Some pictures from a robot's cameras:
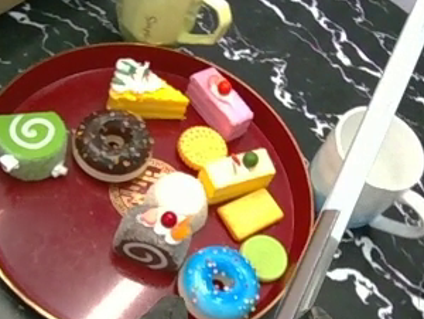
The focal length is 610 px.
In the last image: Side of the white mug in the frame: right.
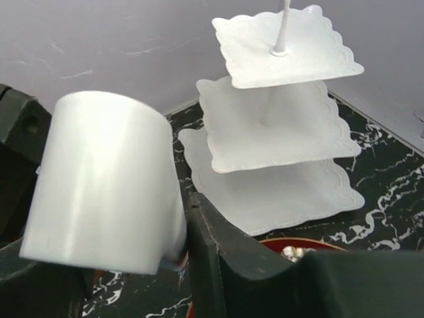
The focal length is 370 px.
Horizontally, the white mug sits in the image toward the left.
